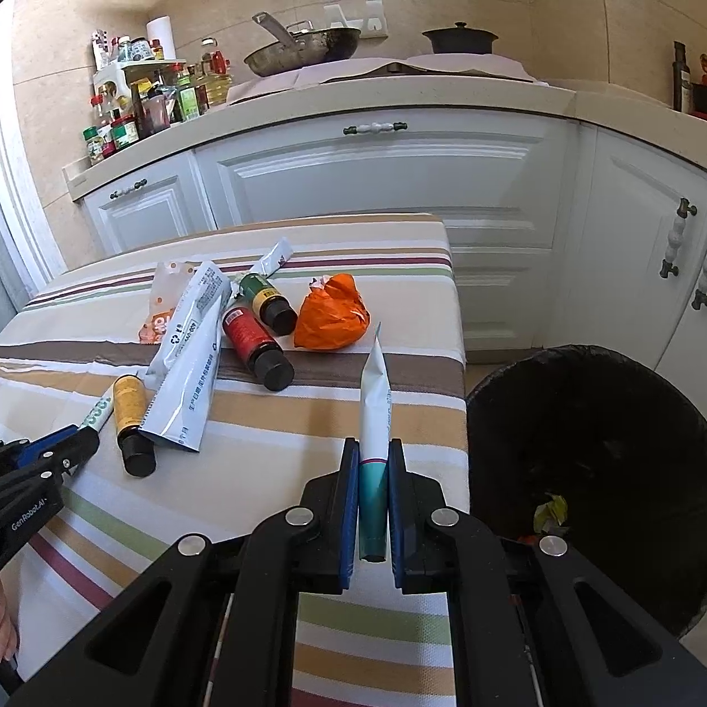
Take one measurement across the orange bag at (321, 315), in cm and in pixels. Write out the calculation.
Physical size ≈ 4.1 cm
Edge pixels: (297, 321), (363, 305)
Size in the image = √((363 - 297)² + (321 - 305)²) = 68 px
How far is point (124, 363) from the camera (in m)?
0.23
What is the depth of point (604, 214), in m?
0.50
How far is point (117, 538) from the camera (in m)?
0.13
